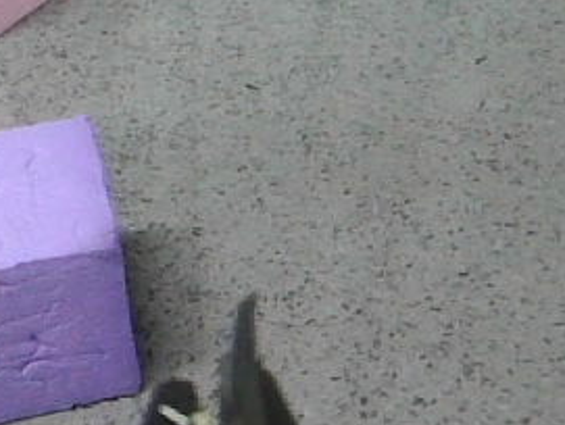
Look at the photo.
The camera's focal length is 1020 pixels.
**Need depth of the purple cube at (x=9, y=271) from the camera. I need it in centimeters. Leave out the unit.**
25.3

**Camera distance of the point at (x=295, y=321)? I need it in centimeters. Leave out the unit.**
31.7

**dist the purple cube at (x=9, y=271) to the point at (x=194, y=184)? I need it in centimeters. Leave out the unit.**
12.2

**Estimate how far from the lens the point at (x=428, y=182) is. I need it in centimeters. Leave out the unit.**
36.7

**Guess how far the point at (x=172, y=11) is from the lens. I need it in centimeters. Leave out the unit.**
46.0

